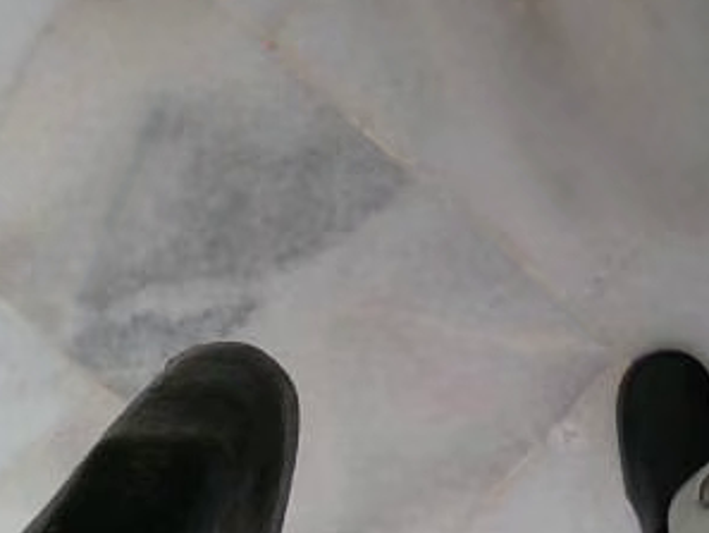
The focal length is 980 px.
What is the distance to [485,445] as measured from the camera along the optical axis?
0.637 metres

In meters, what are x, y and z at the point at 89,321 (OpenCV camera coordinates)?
(-0.179, 0.040, 0.698)

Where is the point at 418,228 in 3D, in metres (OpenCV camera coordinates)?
(0.044, -0.024, 0.648)

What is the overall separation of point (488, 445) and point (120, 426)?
1.855ft

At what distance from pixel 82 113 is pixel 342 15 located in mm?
189

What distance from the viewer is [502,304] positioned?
0.636 meters

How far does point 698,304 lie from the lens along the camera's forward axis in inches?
23.99

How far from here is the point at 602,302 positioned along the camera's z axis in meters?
0.622

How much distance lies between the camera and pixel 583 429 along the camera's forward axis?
0.624 m

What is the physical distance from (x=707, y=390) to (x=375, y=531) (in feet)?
0.792

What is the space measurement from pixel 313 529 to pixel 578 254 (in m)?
0.258

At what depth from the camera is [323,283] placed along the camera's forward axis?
0.662m

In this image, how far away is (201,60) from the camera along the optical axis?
681 millimetres

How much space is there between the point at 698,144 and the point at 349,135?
22.8 cm

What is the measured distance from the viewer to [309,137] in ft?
2.180

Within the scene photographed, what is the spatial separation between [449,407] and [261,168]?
203 millimetres

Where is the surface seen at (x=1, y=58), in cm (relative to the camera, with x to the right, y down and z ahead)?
(-23.6, -13.9, 71.2)

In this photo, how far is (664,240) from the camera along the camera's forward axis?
61.5cm
